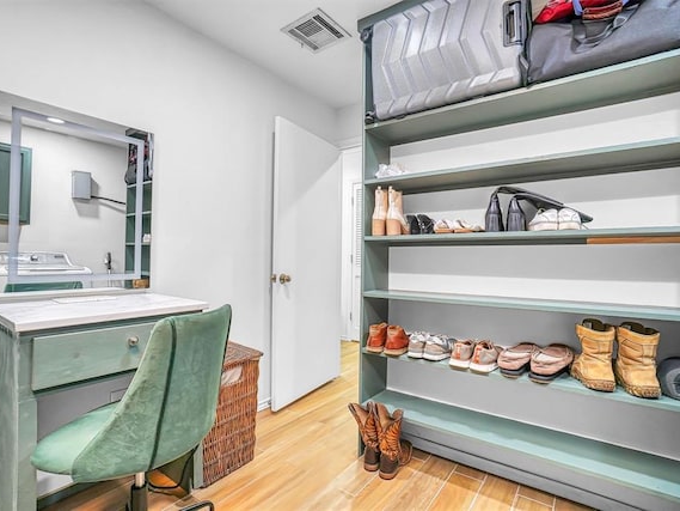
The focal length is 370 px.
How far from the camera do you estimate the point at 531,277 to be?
178cm

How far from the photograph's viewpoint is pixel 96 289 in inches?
68.7

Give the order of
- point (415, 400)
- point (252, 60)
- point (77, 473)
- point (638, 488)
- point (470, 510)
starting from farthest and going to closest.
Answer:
1. point (252, 60)
2. point (415, 400)
3. point (470, 510)
4. point (638, 488)
5. point (77, 473)

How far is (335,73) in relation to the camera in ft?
8.76

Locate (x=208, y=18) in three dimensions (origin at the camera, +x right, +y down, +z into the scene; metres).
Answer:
(-0.74, -1.32, 2.06)

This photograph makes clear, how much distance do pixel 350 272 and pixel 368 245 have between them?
8.30 ft

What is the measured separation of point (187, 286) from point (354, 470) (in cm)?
135

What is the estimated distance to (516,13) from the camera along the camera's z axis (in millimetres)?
1505

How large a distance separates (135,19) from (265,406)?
94.8 inches

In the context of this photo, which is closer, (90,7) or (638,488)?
(638,488)

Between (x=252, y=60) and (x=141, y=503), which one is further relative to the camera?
(x=252, y=60)

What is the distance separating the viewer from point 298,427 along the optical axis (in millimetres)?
2313

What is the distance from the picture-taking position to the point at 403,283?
220 centimetres

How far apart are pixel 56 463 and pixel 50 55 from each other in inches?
63.6

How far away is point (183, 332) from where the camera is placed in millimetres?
1096

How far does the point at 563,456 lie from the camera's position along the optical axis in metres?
1.50

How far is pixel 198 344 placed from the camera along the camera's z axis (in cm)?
115

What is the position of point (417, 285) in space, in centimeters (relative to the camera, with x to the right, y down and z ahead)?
(46, 18, 214)

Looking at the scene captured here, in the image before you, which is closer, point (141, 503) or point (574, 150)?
point (141, 503)

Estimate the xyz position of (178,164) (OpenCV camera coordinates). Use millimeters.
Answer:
(-914, -515, 2088)

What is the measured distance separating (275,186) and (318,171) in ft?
1.59

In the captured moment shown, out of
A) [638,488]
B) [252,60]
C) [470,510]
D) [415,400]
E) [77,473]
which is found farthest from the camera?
[252,60]

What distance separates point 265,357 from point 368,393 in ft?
2.84
